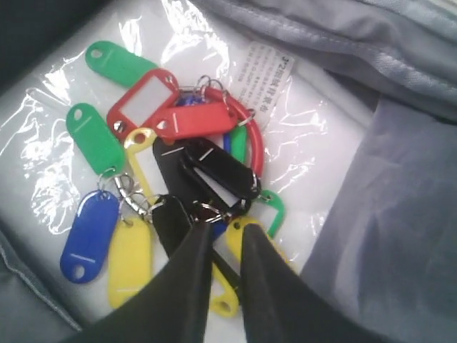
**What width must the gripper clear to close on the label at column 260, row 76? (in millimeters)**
29

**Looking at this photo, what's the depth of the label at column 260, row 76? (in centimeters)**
20.6

